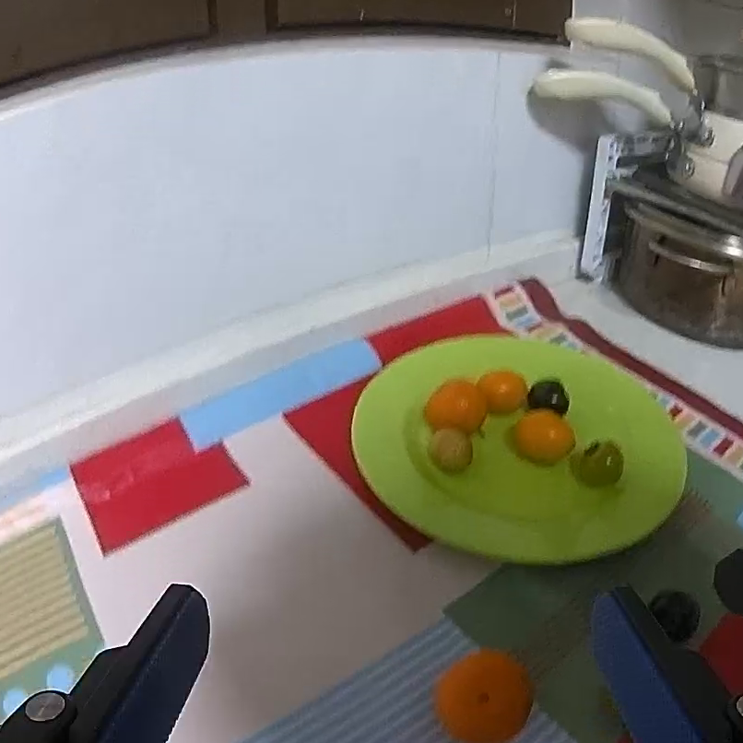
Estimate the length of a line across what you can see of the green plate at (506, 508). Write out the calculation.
Real size ~ 21.3 cm
Edge pixels: (354, 417), (684, 483)
Size in pixels = sqrt((684 - 354)**2 + (483 - 417)**2) = 337 px
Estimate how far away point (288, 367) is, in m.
0.408
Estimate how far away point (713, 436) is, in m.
0.380
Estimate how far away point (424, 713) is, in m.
0.234
